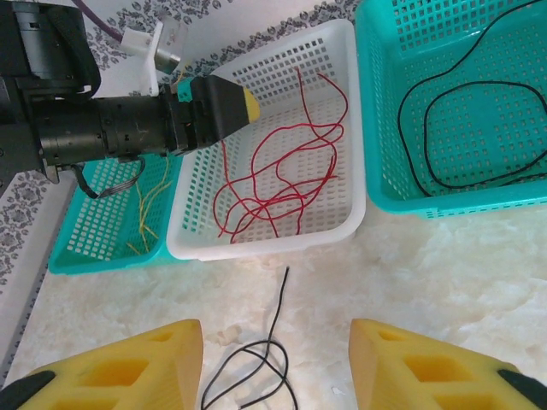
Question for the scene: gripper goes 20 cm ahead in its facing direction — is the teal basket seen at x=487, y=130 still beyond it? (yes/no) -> yes
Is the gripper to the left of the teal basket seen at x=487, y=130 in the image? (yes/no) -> yes
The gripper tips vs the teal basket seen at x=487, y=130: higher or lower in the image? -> lower
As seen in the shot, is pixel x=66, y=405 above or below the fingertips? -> below
